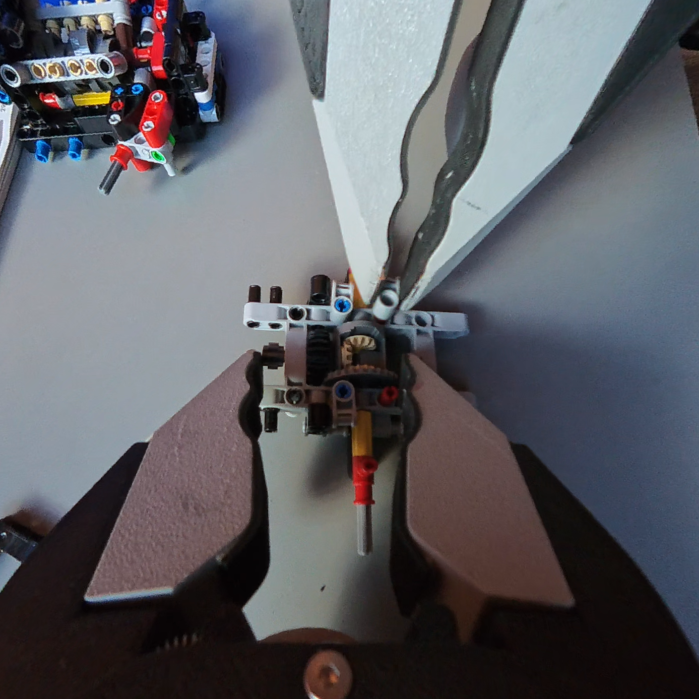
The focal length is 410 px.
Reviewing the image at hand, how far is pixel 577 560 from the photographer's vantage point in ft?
0.214

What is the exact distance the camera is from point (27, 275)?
7.10 inches

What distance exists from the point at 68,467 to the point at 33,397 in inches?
1.36

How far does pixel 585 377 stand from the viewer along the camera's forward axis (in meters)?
0.168

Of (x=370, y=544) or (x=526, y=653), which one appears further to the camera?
(x=370, y=544)

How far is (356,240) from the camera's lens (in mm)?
126

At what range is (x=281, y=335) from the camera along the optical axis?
173 mm

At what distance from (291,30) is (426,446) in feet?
0.815

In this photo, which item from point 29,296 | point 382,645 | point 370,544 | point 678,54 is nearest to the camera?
point 382,645

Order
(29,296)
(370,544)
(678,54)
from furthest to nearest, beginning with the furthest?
(678,54) → (29,296) → (370,544)

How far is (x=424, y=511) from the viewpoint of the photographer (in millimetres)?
74

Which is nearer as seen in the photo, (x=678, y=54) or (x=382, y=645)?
(x=382, y=645)

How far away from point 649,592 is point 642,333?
0.470ft

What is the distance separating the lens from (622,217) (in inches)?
7.77

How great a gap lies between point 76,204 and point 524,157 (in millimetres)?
194

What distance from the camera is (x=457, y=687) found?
4.5cm

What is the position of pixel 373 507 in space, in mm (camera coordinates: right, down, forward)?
(9, 61, 147)

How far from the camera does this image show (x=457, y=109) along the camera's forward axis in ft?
0.460

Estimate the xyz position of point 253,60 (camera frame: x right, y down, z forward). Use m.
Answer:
(-0.052, -0.149, 0.232)

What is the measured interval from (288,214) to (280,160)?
31 mm

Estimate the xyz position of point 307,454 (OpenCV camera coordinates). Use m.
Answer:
(-0.017, 0.042, 0.153)

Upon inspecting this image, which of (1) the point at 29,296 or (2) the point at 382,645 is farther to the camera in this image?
(1) the point at 29,296

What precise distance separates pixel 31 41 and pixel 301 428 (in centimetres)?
20.7
